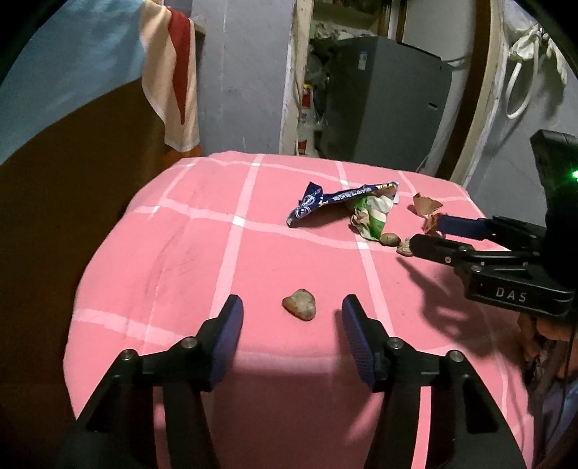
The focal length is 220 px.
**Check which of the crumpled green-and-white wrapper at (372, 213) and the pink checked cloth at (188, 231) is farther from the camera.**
The more distant is the crumpled green-and-white wrapper.

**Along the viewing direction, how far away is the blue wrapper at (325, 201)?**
About 17.3cm.

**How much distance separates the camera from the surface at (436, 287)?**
The camera is 15.6cm from the surface at (436, 287).

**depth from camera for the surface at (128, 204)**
Somewhere near 20.5cm.

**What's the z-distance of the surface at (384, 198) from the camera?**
I'd estimate 18.9cm.

